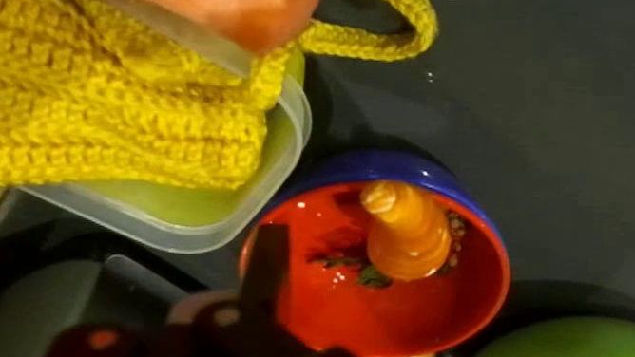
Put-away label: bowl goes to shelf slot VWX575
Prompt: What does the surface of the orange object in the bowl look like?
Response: It is shiny, with rounded ridges running around it.

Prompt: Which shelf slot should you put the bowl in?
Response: Slot VWX575

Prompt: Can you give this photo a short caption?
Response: Containers on a dark surface

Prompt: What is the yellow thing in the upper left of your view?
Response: It is a piece of yellow knitted or crocheted fabric with a loop or strap.

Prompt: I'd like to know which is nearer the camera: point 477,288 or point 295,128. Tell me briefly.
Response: point 295,128

